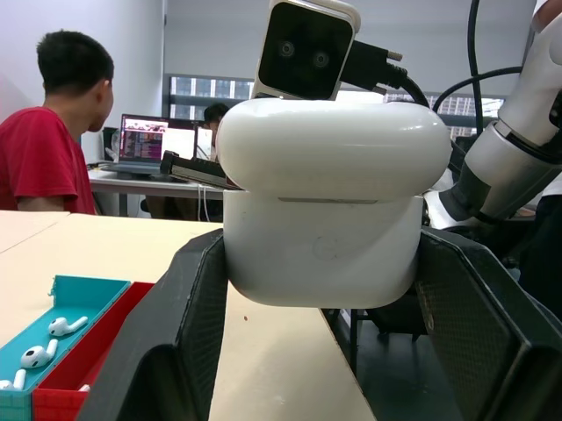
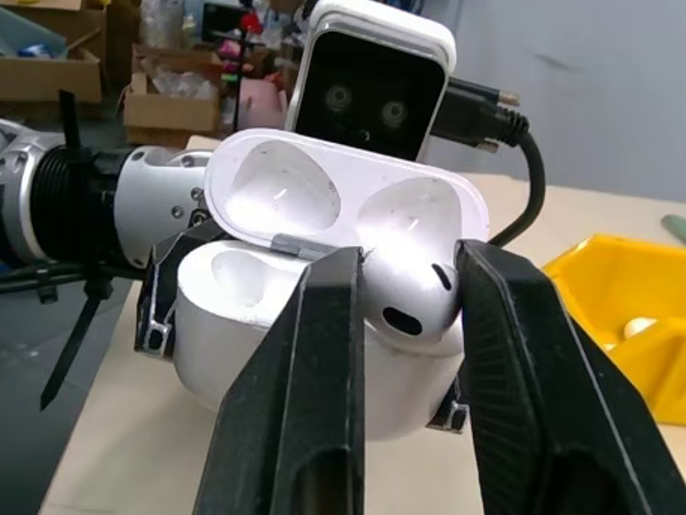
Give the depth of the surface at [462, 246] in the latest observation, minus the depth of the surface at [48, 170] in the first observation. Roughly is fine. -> -781mm
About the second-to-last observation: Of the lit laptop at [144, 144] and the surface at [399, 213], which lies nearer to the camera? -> the surface at [399, 213]
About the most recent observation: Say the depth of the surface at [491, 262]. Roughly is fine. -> 86mm
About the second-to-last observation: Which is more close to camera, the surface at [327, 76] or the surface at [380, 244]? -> the surface at [380, 244]
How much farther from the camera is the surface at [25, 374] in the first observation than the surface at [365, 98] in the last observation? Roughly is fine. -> 65mm
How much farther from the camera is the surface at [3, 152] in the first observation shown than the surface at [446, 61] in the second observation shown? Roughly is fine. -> 724mm
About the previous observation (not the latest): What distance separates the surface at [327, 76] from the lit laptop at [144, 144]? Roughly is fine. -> 1321mm
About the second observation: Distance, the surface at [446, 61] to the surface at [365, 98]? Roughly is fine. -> 27mm
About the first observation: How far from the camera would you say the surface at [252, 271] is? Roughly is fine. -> 89mm
